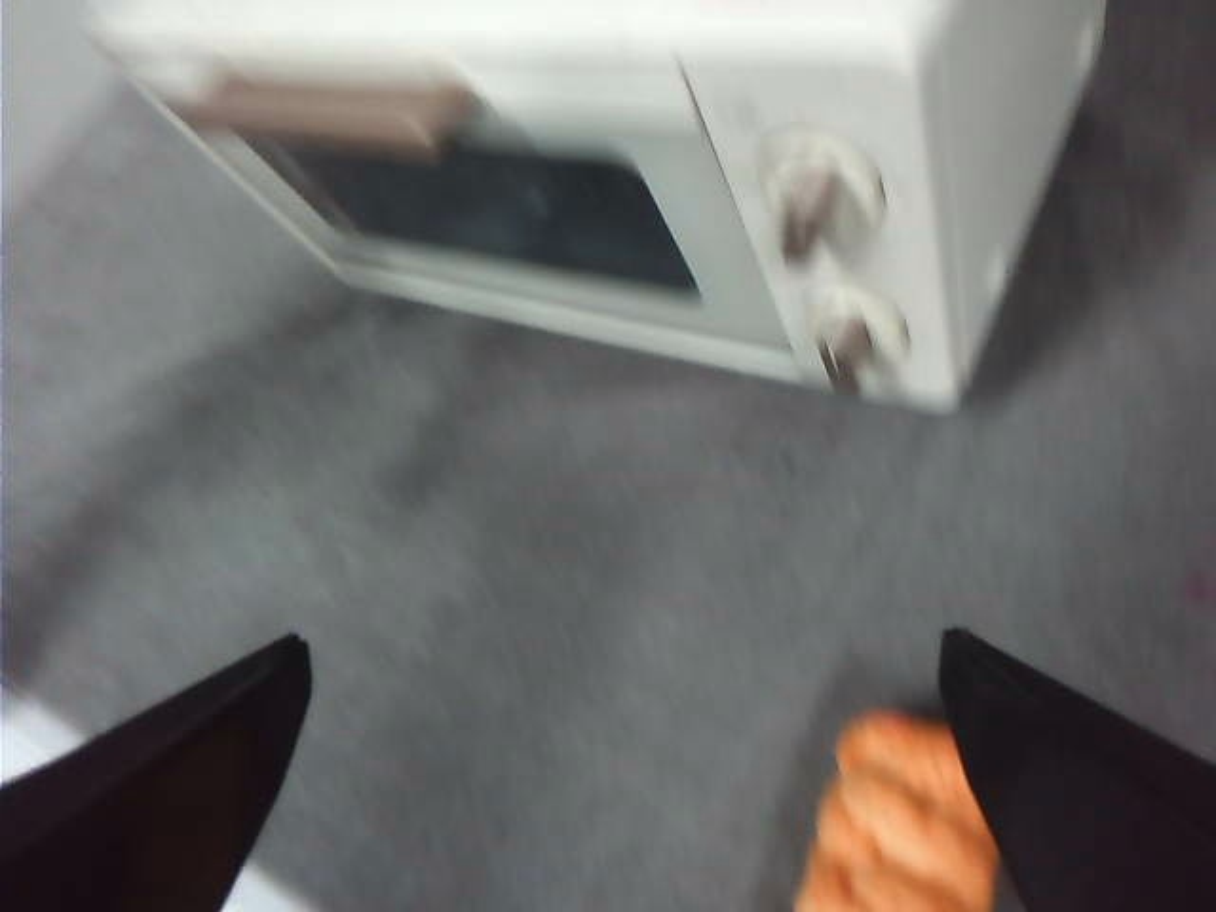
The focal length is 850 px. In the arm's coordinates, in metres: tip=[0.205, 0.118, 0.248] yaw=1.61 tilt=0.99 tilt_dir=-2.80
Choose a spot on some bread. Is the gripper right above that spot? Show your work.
Bread: pixel (905, 825)
Spot straight below the gripper: (864, 842)
Offset right in the picture ~ 0.013 m
Offset up in the picture ~ 0.004 m
Picture right, in the arm's axes = (cos(yaw), sin(yaw)) = (cos(1.61), sin(1.61)) = (-0.039, 0.999)
Picture up, in the arm's axes = (-sin(yaw), cos(yaw)) = (-0.999, -0.039)
Move = offset right * picture right + offset up * picture up = 0.013 * (-0.039, 0.999) + 0.004 * (-0.999, -0.039) = (-0.005, 0.013) m
New position = tip + move = (0.205, 0.118) + (-0.005, 0.013) = (0.200, 0.131) m
Length of the move = sqrt((-0.005)**2 + 0.013**2) = 0.014 m
Lined up (within 0.02 m)? 0.014 < 0.02, so yes
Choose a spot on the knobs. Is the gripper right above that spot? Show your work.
Knobs: pixel (829, 190)
Spot straight below the gripper: (864, 842)
Offset right in the picture ~ 0.032 m, after correcting for the viewing angle (in raw pixels, the point is left of the landing spot)
Offset up in the picture ~ 0.152 m
Picture right, in the arm's axes = (cos(yaw), sin(yaw)) = (cos(1.61), sin(1.61)) = (-0.039, 0.999)
Picture up, in the arm's axes = (-sin(yaw), cos(yaw)) = (-0.999, -0.039)
Move = offset right * picture right + offset up * picture up = 0.032 * (-0.039, 0.999) + 0.152 * (-0.999, -0.039) = (-0.153, 0.026) m
New position = tip + move = (0.205, 0.118) + (-0.153, 0.026) = (0.052, 0.144) m
Length of the move = sqrt((-0.153)**2 + 0.026**2) = 0.155 m
Lined up (within 0.02 m)? 0.155 >= 0.02, so no
